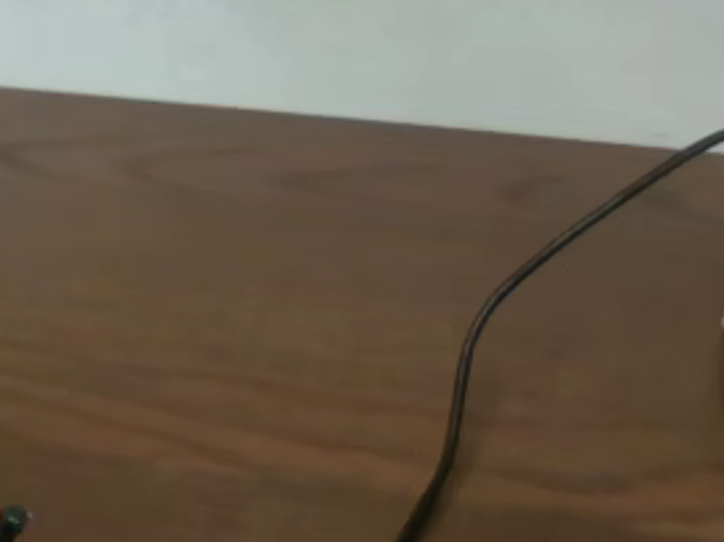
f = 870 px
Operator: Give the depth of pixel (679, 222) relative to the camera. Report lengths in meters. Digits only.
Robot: 0.499
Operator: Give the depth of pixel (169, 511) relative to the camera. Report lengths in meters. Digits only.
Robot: 0.318
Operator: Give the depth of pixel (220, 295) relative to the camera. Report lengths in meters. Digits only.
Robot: 0.434
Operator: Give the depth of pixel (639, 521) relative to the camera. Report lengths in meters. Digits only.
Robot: 0.313
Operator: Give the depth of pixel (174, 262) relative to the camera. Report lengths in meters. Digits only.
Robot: 0.457
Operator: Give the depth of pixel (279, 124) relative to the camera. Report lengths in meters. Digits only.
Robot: 0.612
